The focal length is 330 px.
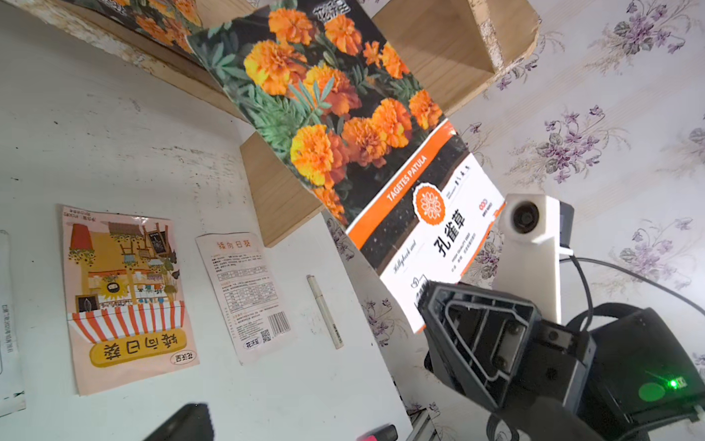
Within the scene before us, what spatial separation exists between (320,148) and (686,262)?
27.73 inches

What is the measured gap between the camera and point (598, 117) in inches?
23.72

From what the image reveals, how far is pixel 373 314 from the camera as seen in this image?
31.27 inches

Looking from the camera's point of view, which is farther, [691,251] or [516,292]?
[691,251]

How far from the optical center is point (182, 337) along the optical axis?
1.286ft

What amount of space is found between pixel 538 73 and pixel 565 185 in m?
0.215

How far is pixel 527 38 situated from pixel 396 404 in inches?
23.79

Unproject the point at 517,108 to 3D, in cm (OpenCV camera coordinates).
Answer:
(33.8, -21.3, 66.7)

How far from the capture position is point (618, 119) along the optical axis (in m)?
0.588

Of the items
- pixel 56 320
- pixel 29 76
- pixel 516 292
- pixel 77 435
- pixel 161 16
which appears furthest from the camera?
pixel 29 76

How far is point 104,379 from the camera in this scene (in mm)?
318

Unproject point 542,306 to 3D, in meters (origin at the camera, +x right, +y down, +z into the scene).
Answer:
(0.132, 0.056, 0.224)

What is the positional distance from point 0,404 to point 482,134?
0.754 metres

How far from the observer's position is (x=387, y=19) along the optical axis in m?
0.497

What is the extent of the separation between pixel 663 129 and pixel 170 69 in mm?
745

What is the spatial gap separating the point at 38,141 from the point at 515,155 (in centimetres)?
72.8

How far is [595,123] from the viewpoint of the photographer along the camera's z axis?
1.984ft

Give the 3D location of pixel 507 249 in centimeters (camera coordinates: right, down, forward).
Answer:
(11.9, 2.1, 24.9)

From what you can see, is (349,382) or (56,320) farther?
(349,382)

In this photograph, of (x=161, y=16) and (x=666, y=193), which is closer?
(x=161, y=16)

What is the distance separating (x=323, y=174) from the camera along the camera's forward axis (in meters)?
0.167

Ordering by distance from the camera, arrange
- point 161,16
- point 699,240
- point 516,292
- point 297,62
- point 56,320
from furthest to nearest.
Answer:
point 699,240, point 56,320, point 161,16, point 516,292, point 297,62

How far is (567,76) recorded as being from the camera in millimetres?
625
